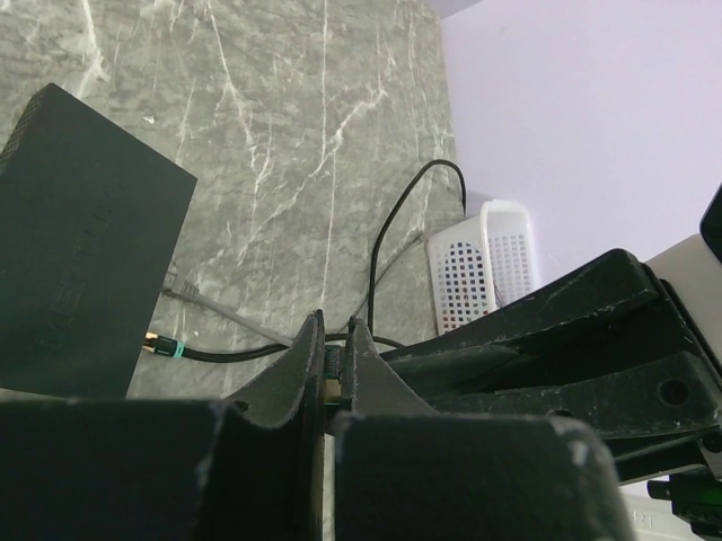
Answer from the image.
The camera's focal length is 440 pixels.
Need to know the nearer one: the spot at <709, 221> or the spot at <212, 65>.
The spot at <709, 221>.
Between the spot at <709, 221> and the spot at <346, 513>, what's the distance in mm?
182 mm.
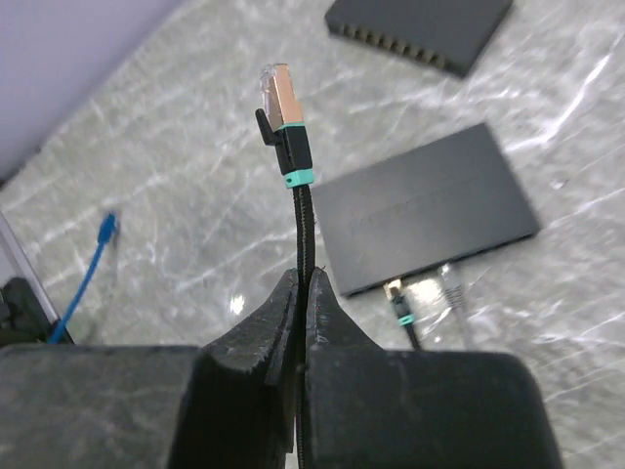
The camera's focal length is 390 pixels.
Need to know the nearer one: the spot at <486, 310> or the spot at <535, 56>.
The spot at <486, 310>.
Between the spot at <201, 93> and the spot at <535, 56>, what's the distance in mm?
352 mm.
